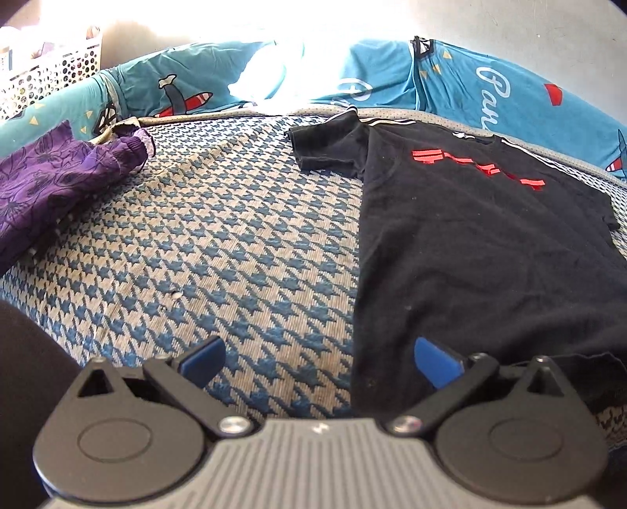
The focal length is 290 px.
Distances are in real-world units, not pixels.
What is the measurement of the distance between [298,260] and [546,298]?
211mm

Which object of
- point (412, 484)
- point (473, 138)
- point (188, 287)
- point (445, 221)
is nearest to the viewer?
point (412, 484)

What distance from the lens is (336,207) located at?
0.28m

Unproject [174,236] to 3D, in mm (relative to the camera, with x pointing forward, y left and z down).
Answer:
(246, 135, -31)

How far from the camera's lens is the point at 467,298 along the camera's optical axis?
0.631 ft

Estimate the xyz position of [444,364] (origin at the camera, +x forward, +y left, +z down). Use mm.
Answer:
(106, -50, 38)

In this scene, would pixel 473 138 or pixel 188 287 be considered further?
pixel 473 138

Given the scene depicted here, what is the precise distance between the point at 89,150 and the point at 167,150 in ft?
0.44

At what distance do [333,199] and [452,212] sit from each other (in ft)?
0.40

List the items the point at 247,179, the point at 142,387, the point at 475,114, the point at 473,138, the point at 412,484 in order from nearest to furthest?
1. the point at 412,484
2. the point at 142,387
3. the point at 247,179
4. the point at 473,138
5. the point at 475,114

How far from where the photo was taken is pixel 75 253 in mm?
221

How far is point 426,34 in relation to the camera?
445 millimetres

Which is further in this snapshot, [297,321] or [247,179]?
[247,179]

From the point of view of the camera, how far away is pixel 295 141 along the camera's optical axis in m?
0.35

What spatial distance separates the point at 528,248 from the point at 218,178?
34.7cm

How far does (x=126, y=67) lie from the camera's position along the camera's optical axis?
455 millimetres

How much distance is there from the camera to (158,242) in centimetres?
23.9

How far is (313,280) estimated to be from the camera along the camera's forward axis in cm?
21.3

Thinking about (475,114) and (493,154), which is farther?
(475,114)

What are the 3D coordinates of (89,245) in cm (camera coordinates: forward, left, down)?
(23.0, 23.6, -2.5)

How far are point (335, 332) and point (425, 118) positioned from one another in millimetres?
461

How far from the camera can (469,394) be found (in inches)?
2.73

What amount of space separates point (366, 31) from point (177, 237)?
0.57 metres
